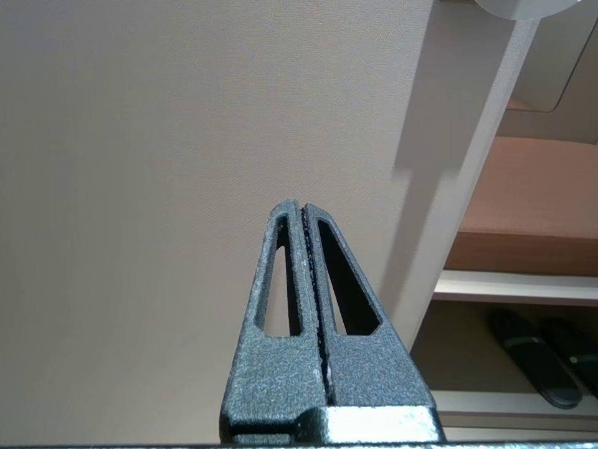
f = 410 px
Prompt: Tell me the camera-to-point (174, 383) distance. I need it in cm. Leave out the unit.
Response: 63.4

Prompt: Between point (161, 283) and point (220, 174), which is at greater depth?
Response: point (161, 283)

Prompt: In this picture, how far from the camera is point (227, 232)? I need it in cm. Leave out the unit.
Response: 48.4

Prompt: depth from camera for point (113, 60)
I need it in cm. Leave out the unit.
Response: 36.6

